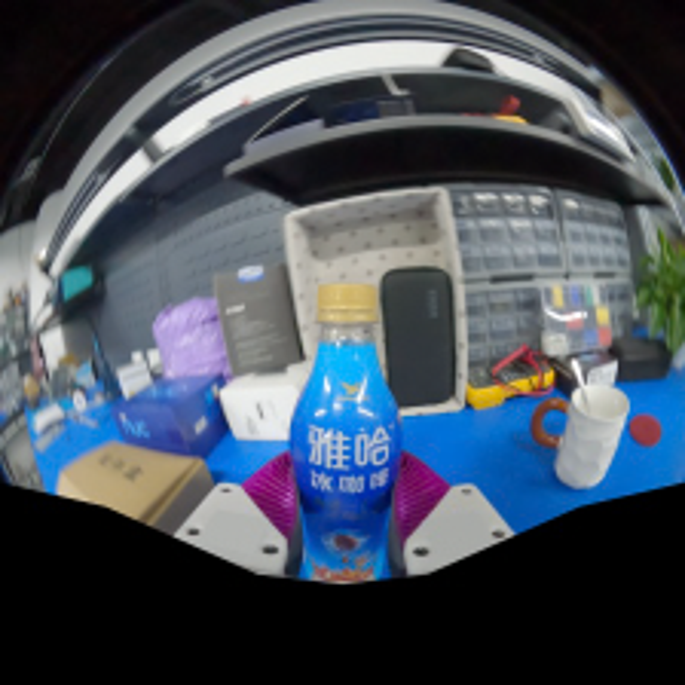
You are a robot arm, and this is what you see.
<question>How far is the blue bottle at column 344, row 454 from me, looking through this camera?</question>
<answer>~0.094 meters</answer>
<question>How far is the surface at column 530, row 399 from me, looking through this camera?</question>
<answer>~0.341 meters</answer>
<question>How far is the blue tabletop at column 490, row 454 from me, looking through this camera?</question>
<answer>~0.264 meters</answer>
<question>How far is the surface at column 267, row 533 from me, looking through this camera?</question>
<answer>~0.065 meters</answer>
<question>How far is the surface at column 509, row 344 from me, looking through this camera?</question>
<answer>~0.416 meters</answer>
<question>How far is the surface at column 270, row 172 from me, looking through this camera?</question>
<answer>~0.381 meters</answer>
